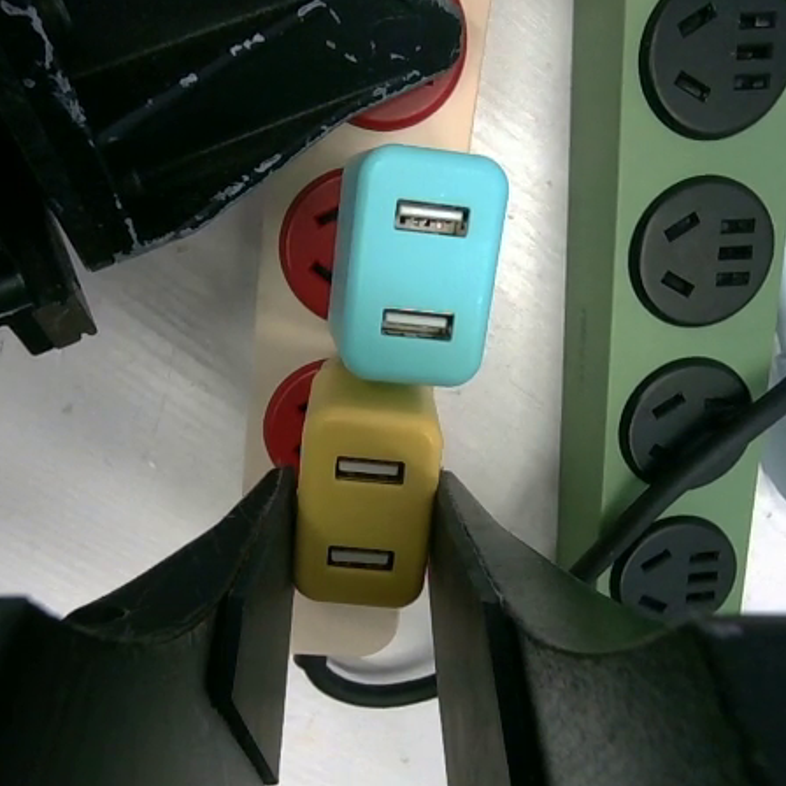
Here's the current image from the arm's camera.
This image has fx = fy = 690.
Query: If you cropped inward from the left edge of this photo, which would be cut off first, the green socket strip or the yellow plug?
(a) the yellow plug
(b) the green socket strip
Result: (a) the yellow plug
Query: To push the green socket strip off the nearer of the photo's left and right edges, which side of it do I poke, left or right?
(a) left
(b) right
Result: (a) left
